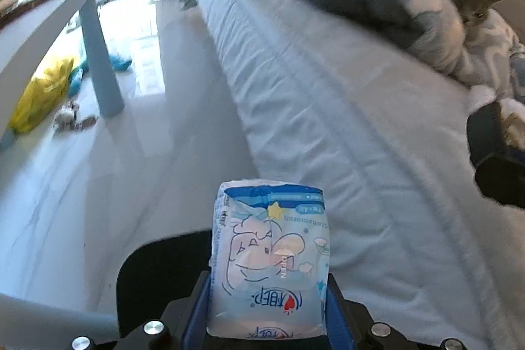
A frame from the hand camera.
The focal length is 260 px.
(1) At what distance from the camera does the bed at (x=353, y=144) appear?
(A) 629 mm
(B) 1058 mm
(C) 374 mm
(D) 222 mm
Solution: (D)
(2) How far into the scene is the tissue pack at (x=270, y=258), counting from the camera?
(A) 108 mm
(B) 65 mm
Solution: (A)
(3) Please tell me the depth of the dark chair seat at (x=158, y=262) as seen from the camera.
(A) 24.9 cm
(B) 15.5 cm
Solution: (A)
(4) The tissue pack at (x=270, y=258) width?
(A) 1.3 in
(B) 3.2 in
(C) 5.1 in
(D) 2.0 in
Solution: (D)
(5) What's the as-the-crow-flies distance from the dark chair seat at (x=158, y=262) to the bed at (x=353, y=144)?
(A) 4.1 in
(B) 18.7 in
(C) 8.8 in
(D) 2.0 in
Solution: (C)
